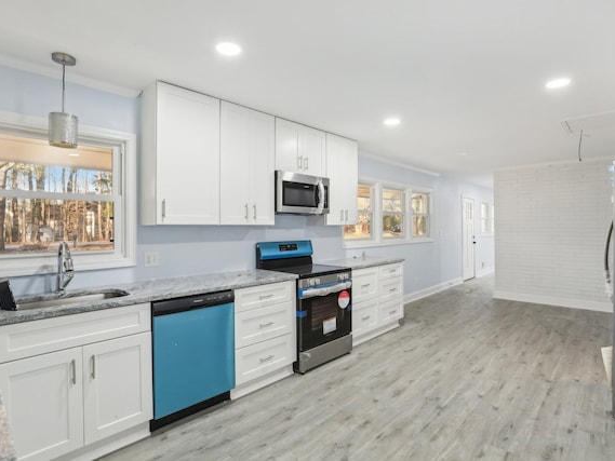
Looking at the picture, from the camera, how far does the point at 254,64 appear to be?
239 cm

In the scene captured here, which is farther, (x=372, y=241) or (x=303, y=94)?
(x=372, y=241)

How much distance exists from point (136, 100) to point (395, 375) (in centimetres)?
322

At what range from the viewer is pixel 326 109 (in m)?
3.29

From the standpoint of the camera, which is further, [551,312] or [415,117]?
[551,312]

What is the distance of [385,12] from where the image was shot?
1809mm

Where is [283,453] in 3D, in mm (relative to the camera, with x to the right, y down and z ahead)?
(-143, 1345, 2130)

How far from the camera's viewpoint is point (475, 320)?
500 centimetres

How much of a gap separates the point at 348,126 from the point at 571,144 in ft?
10.2

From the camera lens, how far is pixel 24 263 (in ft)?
7.67

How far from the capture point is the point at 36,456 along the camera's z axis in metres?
1.86

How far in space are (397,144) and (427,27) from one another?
275cm

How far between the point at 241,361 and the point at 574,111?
375 cm

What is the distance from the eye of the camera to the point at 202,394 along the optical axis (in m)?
2.51

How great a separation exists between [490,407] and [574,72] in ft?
8.21

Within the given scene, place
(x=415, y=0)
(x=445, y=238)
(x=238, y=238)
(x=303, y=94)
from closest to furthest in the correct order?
(x=415, y=0), (x=303, y=94), (x=238, y=238), (x=445, y=238)

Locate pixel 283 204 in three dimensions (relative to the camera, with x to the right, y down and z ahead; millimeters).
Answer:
(-234, -255, 3470)

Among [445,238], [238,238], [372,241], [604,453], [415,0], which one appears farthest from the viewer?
[445,238]

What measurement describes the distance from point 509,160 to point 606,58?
3.69m

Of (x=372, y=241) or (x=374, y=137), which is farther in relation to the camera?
(x=372, y=241)

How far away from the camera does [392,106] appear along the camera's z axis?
3.19m

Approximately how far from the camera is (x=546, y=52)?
220 cm

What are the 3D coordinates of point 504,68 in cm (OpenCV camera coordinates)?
(135, -112, 243)
